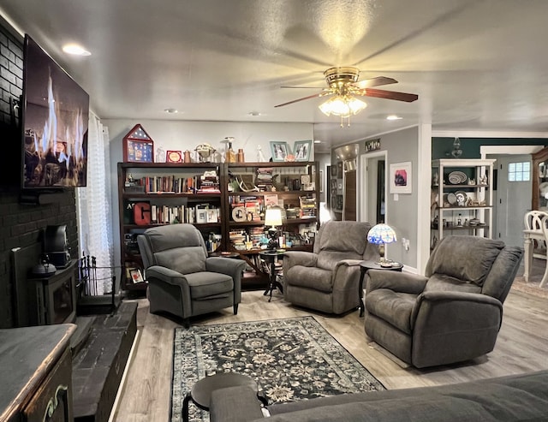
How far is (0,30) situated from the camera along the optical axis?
2.14 meters

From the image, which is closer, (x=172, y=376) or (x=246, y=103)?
(x=172, y=376)

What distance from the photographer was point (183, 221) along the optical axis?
202 inches

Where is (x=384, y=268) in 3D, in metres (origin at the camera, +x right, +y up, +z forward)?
(1.08, -0.56, 3.85)

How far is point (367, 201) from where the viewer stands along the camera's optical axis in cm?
784

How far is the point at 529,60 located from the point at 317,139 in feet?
15.9

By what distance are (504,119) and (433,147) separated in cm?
118

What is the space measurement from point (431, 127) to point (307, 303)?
380cm

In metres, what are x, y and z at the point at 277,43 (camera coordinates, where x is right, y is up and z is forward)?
(0.02, 1.06, 2.48)

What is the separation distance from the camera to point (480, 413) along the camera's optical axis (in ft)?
2.81

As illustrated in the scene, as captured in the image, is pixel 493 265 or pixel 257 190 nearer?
pixel 493 265

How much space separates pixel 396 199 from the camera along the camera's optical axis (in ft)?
21.6

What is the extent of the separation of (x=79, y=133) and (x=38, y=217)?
2.25ft

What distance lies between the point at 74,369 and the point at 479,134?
6925 millimetres

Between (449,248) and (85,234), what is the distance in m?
3.38

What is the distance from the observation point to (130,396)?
255 centimetres

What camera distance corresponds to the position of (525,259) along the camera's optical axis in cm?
556

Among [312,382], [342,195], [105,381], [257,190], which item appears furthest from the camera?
[342,195]

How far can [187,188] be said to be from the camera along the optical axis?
5.16 m

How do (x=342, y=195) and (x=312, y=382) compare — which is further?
(x=342, y=195)

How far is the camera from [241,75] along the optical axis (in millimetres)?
3176

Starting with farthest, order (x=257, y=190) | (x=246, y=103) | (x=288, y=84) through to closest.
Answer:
(x=257, y=190) → (x=246, y=103) → (x=288, y=84)

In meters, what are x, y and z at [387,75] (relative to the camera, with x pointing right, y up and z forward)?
(0.96, 1.15, 3.33)
